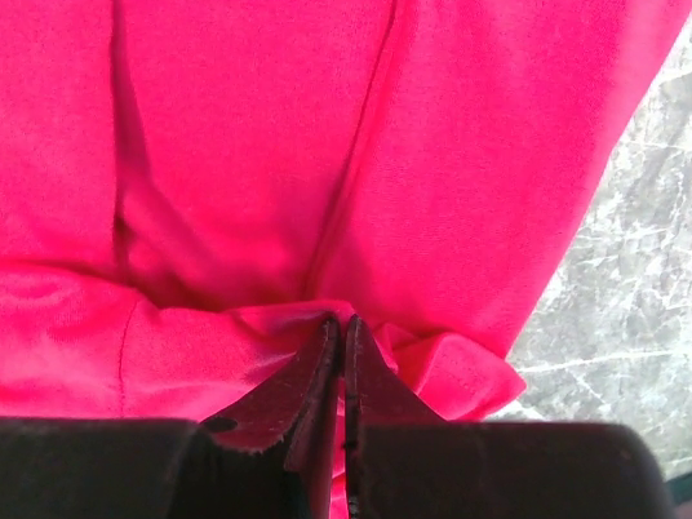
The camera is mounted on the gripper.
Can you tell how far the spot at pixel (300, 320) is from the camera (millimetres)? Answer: 157 millimetres
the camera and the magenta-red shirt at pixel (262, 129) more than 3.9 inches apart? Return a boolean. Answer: true
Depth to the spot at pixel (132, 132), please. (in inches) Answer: 5.3 inches
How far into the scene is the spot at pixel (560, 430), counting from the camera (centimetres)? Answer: 3.3 centimetres
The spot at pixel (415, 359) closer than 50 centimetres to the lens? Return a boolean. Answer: true
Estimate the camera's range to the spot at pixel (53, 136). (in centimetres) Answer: 12.1 centimetres
